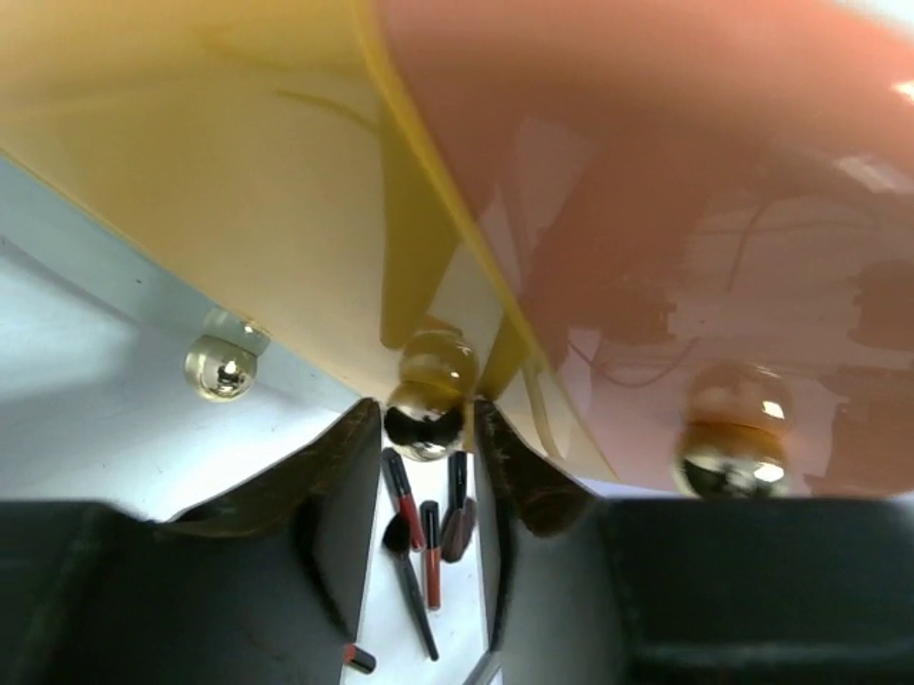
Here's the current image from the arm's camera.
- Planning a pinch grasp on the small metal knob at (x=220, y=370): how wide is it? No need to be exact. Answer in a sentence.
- Measured across, the small metal knob at (x=220, y=370) comes to 0.02 metres.
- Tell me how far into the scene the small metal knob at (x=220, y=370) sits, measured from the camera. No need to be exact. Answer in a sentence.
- The camera is separated from the small metal knob at (x=220, y=370) by 0.18 metres.
